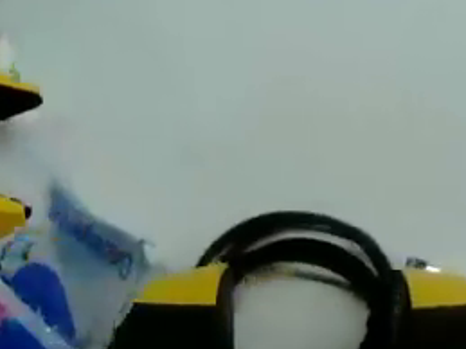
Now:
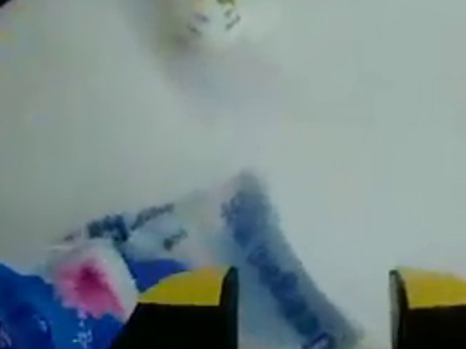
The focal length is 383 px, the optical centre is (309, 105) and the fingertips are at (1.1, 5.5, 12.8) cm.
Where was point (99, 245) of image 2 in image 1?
out of view
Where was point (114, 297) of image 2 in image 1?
[14, 321]
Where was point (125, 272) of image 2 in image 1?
[13, 297]
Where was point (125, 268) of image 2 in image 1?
[12, 294]
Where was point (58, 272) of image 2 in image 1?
out of view
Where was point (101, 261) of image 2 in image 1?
out of view
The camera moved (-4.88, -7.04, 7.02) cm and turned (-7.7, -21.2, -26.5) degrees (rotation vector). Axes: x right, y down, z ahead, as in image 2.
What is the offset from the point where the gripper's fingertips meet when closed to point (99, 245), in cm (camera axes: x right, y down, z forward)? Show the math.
Match in image 1: out of view, so can't triangulate
Depth by eye ≈ 16.2 cm
Right of the camera ≈ -10.6 cm
Down from the camera ≈ 7.1 cm
From the fingertips = (right, down, depth) − fingertips = (-10.6, 7.1, 16.2) − (1.1, 5.5, 12.8) = (-11.7, 1.6, 3.4) cm
Between the fingers? no
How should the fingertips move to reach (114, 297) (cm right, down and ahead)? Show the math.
Match in image 1: (14, 321)
Lens distortion: too large to triangulate
Depth by eye ≈ 14.8 cm
Right of the camera ≈ -9.3 cm
Down from the camera ≈ 9.2 cm
From the fingertips = (right, down, depth) − fingertips = (-9.3, 9.2, 14.8) − (1.1, 5.5, 12.8) = (-10.4, 3.7, 2.0) cm
Between the fingers? no
